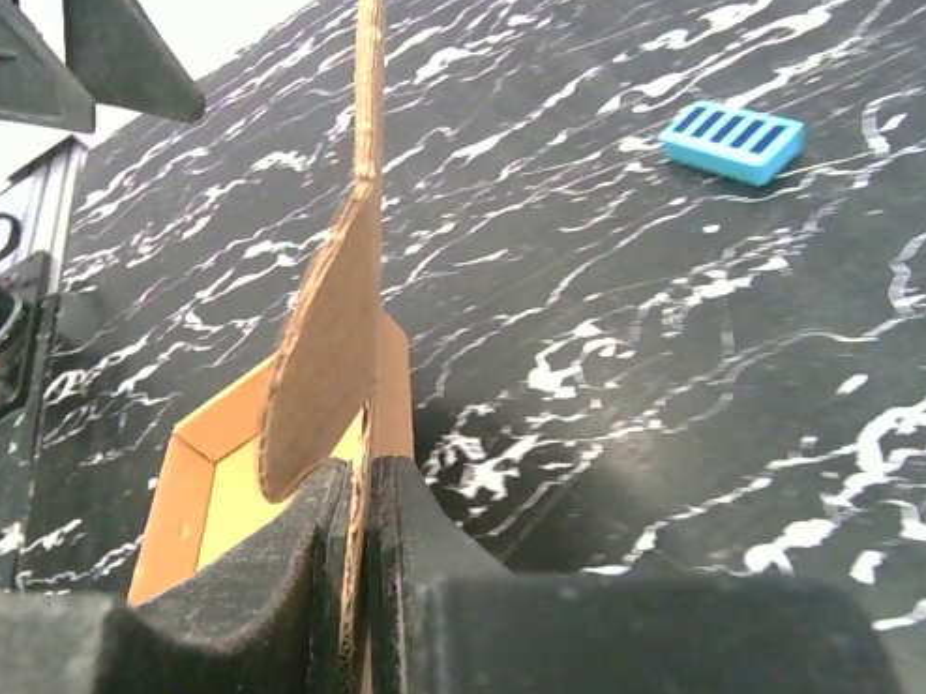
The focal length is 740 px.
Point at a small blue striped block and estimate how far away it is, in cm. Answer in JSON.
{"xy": [733, 143], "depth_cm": 34.2}
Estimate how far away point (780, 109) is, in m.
0.358
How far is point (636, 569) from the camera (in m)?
0.262
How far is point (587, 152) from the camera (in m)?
0.404
